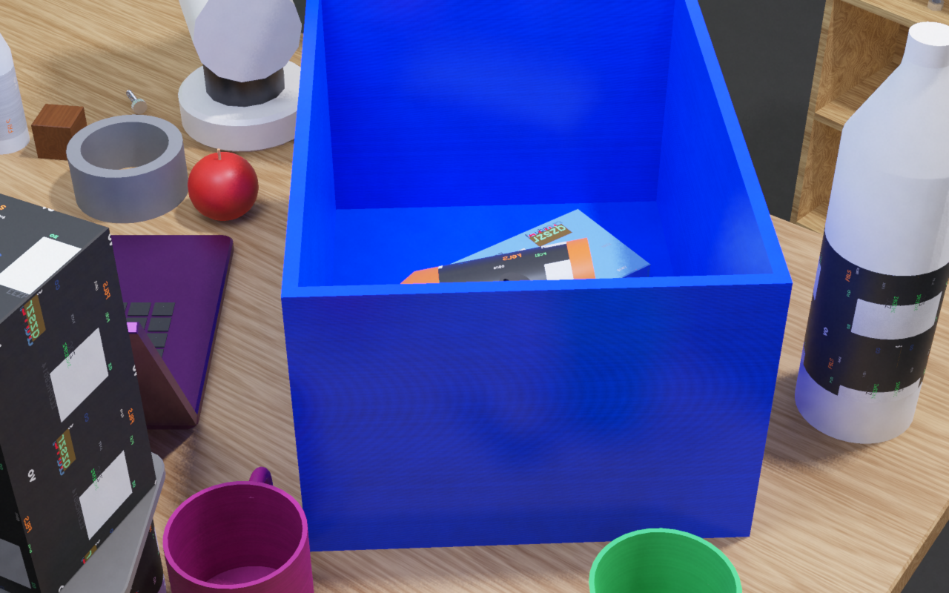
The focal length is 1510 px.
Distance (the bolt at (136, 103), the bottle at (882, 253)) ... 2.5 feet
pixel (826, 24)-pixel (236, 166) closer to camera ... pixel (236, 166)
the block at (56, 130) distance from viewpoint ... 4.5 feet
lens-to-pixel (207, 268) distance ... 4.1 feet
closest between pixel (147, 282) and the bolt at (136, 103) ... pixel (147, 282)
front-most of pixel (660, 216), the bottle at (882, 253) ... the bottle at (882, 253)
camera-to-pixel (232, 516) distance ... 3.2 feet
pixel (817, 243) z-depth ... 4.2 feet
